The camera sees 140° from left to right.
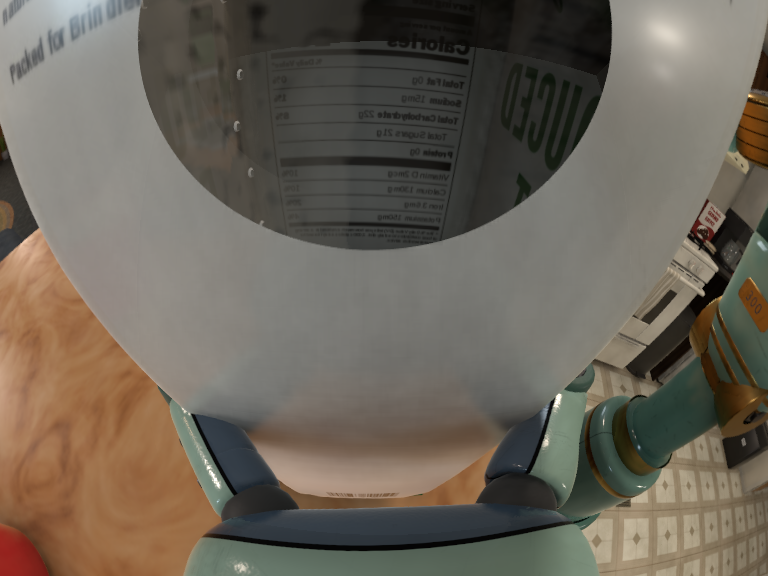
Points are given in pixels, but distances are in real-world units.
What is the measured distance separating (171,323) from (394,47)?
0.075 m

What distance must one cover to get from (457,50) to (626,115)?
0.224 feet

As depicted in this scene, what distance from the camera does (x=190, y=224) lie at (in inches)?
0.70

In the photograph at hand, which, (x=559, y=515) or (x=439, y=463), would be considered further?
(x=439, y=463)

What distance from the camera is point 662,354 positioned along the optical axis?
4.491ft

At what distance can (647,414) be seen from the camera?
0.283 metres

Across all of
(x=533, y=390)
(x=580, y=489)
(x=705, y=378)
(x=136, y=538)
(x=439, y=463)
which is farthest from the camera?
(x=580, y=489)

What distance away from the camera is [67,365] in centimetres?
15.6

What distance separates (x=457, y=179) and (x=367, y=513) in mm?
86

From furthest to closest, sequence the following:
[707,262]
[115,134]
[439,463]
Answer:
[707,262]
[439,463]
[115,134]

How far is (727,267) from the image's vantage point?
3.306 ft

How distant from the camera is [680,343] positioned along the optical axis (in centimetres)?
138.3

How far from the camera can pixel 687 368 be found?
0.248 meters

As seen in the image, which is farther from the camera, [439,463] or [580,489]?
[580,489]

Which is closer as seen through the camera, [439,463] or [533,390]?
[533,390]

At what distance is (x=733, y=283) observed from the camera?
187 mm

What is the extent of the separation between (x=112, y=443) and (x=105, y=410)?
2.7cm

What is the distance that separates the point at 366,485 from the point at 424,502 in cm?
10.6

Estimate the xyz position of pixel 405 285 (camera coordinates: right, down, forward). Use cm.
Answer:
(0.2, 0.0, 2.2)

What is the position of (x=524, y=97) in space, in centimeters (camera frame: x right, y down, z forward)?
(3.0, -4.1, 5.4)

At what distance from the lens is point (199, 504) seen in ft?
0.437

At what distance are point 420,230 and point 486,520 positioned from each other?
0.087 metres

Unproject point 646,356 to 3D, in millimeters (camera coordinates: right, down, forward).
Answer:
(1636, 427, 1447)
